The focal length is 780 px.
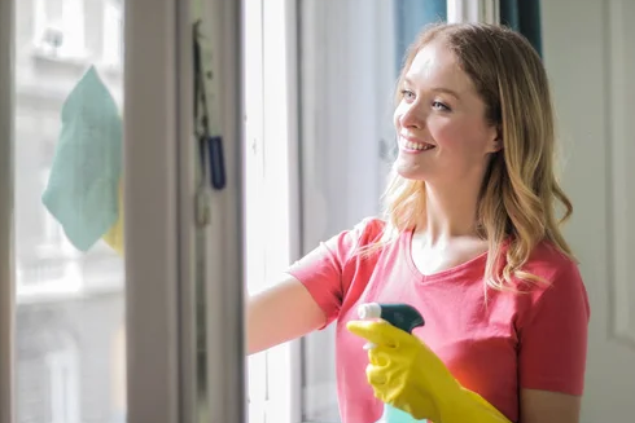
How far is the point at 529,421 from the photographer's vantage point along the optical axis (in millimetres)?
1098

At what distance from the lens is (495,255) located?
1.17 meters

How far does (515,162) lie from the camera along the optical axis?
1.21 m

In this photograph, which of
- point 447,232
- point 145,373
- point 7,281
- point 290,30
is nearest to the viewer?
point 145,373

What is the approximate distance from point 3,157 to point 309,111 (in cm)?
94

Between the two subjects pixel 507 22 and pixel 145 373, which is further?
pixel 507 22

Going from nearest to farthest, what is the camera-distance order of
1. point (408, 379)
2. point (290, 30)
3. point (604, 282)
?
1. point (408, 379)
2. point (290, 30)
3. point (604, 282)

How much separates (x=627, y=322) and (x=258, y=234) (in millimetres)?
1086

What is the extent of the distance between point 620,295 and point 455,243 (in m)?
1.01

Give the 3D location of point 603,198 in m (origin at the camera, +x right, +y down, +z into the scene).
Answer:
(0.77, -0.03, 2.08)

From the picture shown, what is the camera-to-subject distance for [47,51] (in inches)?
30.8

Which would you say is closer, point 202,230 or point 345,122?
point 202,230

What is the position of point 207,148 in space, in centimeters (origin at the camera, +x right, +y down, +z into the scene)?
(-10, -6, 69)

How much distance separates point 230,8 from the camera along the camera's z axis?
712mm

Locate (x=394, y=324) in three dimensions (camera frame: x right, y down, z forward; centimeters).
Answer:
(10, 15, 101)

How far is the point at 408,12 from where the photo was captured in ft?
5.67

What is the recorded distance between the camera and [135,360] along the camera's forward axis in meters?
0.68

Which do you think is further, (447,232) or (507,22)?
(507,22)

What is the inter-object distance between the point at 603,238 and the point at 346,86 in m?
0.86

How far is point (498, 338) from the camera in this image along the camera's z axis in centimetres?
110

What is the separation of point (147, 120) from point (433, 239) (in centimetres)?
71

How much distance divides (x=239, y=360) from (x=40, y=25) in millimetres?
389

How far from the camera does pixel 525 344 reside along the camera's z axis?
110 cm
